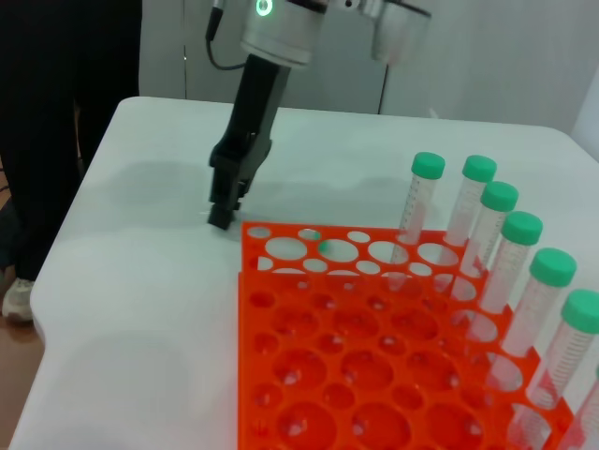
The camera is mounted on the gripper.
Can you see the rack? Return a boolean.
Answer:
true
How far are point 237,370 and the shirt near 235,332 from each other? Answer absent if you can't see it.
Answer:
absent
